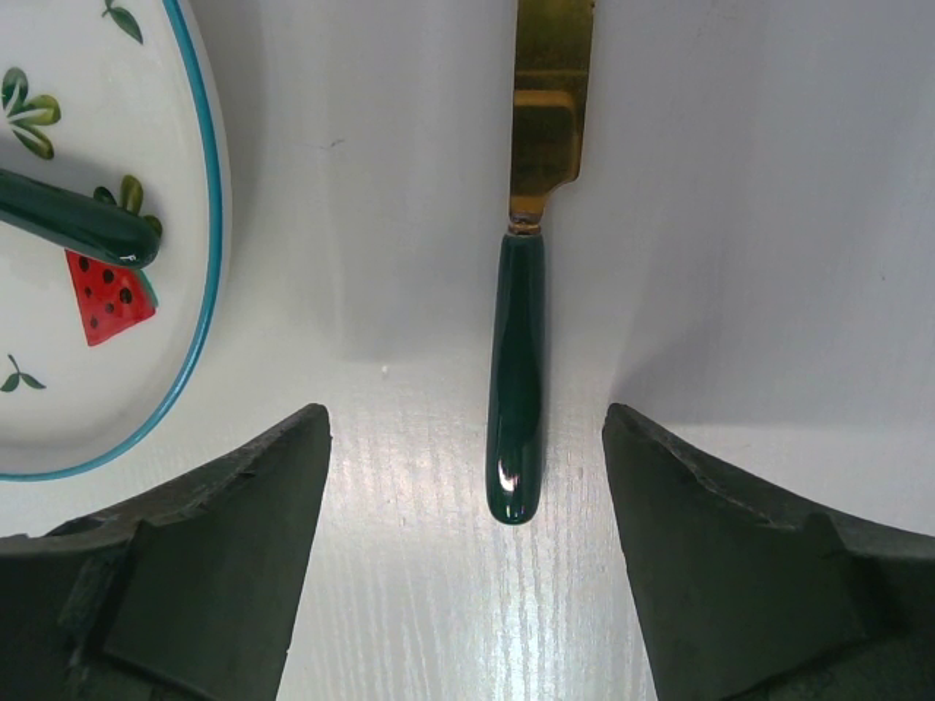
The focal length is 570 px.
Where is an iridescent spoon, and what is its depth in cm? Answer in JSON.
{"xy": [89, 227], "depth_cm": 14.5}
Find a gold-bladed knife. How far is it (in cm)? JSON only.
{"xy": [552, 28], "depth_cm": 11.9}
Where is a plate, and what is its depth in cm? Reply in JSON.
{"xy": [111, 116], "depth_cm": 14.4}
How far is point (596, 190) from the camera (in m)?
0.13
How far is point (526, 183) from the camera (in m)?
0.13
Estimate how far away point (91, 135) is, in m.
0.15
